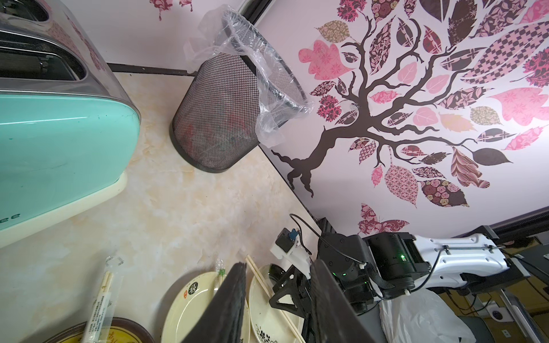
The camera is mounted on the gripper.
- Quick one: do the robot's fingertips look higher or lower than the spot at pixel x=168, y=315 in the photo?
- In the photo, the robot's fingertips appear higher than the spot at pixel x=168, y=315.
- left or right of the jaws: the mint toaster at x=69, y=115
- Left for the mint toaster at x=69, y=115.
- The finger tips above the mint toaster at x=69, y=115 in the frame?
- No.
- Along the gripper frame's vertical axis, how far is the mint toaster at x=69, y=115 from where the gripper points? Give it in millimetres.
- Move the gripper 51 millimetres up.
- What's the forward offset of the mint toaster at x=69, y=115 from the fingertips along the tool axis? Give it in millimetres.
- 94 millimetres or so.
